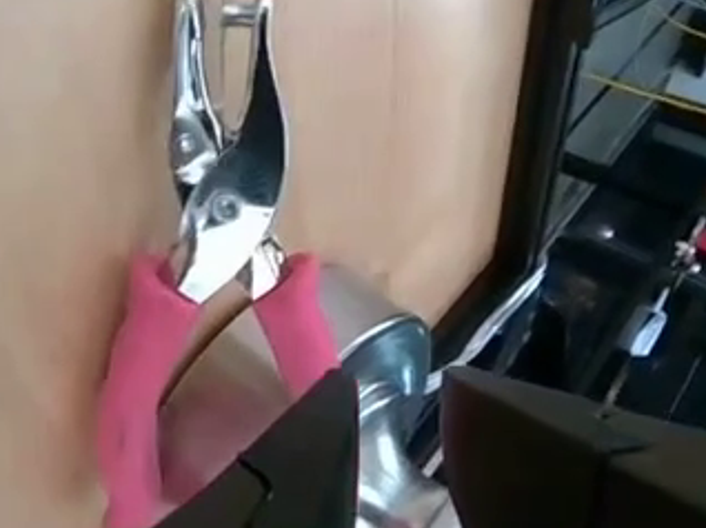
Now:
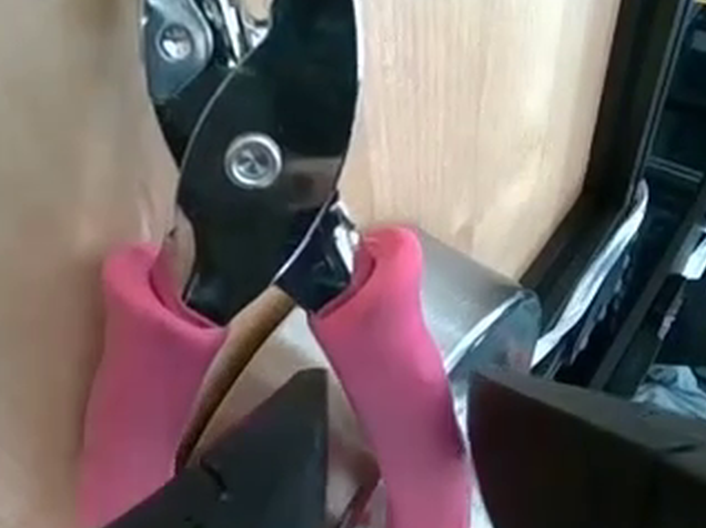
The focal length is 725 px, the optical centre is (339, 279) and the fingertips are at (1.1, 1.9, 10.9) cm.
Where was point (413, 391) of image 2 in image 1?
[314, 360]
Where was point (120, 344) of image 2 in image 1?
[137, 309]
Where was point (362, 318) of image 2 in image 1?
[280, 301]
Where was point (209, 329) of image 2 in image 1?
[193, 304]
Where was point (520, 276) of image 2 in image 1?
[434, 321]
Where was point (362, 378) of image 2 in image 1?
[283, 346]
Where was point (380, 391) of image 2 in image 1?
[293, 358]
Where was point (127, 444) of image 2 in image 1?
[134, 376]
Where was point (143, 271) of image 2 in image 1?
[155, 267]
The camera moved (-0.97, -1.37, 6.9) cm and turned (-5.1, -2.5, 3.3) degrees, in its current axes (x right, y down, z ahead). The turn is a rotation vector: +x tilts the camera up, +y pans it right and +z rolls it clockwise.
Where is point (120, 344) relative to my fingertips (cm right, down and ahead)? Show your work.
Match in image 1: (137, 309)
Lens distortion: small
With the camera's turn undone = (137, 309) rotated by (5.1, 2.5, -3.3) degrees = (171, 255)
Disparity in y = 255 - 344 = -89 px
Pixels from centre = 255 - 279 = -24 px
Depth = (focal length * move down - pixels from centre * move ahead) / disparity = (725 * (-1.37) - (-24) * 6.9) / (-89) = (-993.25 - (-165.6)) / (-89) = -827.65 / (-89) = 9.3 cm
Right of the camera = (x - centre x) * depth / focal length = (120 - 339) * 9.3 / 725 = -2.8 cm
Down from the camera = (y - centre y) * depth / focal length = (344 - 279) * 9.3 / 725 = 0.8 cm
From the fingertips = (right, down, depth) - fingertips = (-2.8, 0.8, 9.3) - (1.1, 1.9, 10.9) = (-3.9, -1.1, -1.6) cm
Between the fingers? maybe
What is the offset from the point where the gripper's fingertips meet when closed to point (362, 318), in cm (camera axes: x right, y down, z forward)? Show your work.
Match in image 1: (280, 301)
Lens distortion: small
With the camera's turn undone = (280, 301) rotated by (5.1, 2.5, -3.3) degrees = (311, 239)
Disparity in y = 239 - 318 = -79 px
Pixels from centre = 239 - 279 = -40 px
Depth = (focal length * move down - pixels from centre * move ahead) / disparity = (725 * (-1.37) - (-40) * 6.9) / (-79) = (-993.25 - (-276)) / (-79) = -717.25 / (-79) = 9.1 cm
Right of the camera = (x - centre x) * depth / focal length = (362 - 339) * 9.1 / 725 = 0.3 cm
Down from the camera = (y - centre y) * depth / focal length = (318 - 279) * 9.1 / 725 = 0.5 cm
From the fingertips = (right, down, depth) - fingertips = (0.3, 0.5, 9.1) - (1.1, 1.9, 10.9) = (-0.8, -1.4, -1.8) cm
Between the fingers? no
